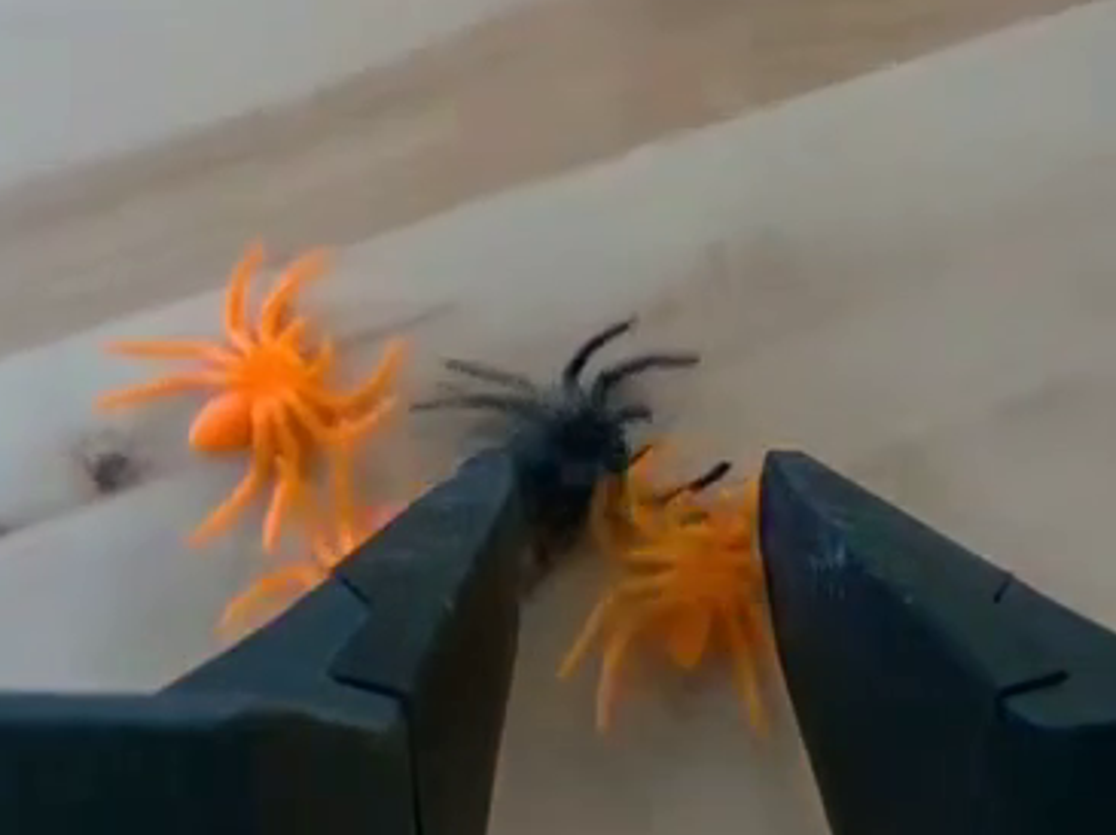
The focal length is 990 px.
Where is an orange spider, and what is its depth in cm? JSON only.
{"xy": [272, 415], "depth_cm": 11.3}
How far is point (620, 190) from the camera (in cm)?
12.0
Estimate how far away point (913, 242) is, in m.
0.119
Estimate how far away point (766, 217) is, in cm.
11.9
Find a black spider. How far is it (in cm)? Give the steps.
Location: (565, 419)
Edges: (469, 362), (624, 471)
Size in pixels = sqrt((624 - 469)**2 + (471 - 362)**2) = 189 px
Physical size ~ 2.2 cm
Distance = focal length * physical size / size in pixels = 990 * 2.2 / 189 = 11.5 cm
